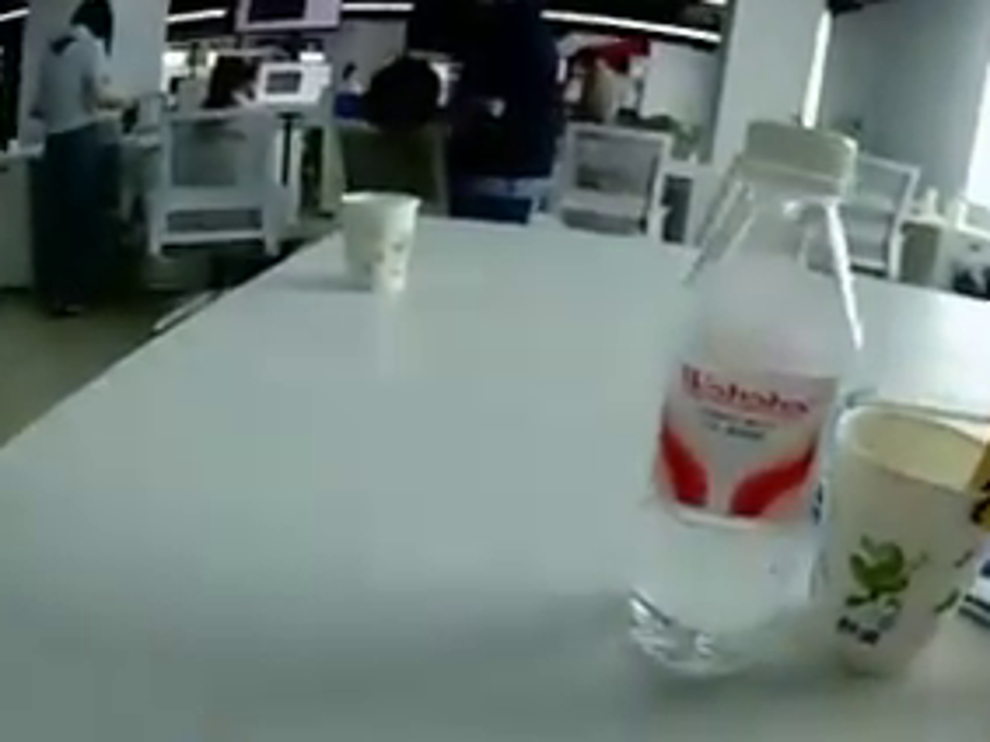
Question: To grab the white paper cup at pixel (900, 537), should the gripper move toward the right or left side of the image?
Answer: Right.

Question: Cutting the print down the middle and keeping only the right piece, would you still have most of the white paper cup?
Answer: Yes.

